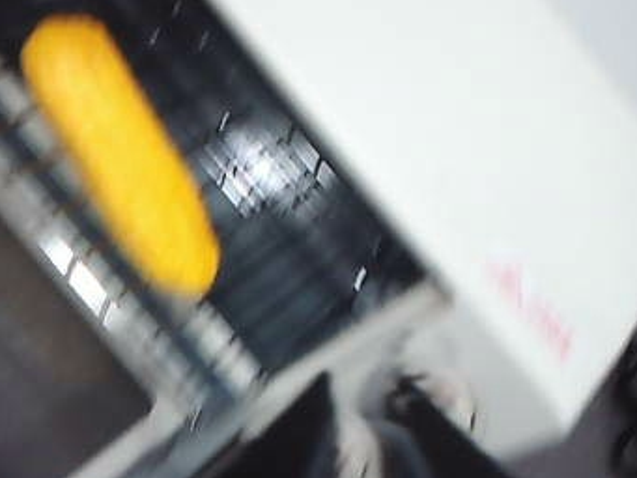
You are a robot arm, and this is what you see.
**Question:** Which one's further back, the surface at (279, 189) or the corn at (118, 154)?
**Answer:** The surface at (279, 189)

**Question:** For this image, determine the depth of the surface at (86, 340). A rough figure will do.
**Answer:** 0.43 m

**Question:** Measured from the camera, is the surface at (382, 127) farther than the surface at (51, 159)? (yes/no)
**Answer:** No

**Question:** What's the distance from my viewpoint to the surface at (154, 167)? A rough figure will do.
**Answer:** 0.37 m

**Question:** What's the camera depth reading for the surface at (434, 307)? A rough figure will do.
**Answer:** 0.32 m

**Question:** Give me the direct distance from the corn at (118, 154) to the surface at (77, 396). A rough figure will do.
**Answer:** 0.13 m

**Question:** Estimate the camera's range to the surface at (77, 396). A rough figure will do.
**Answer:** 0.42 m

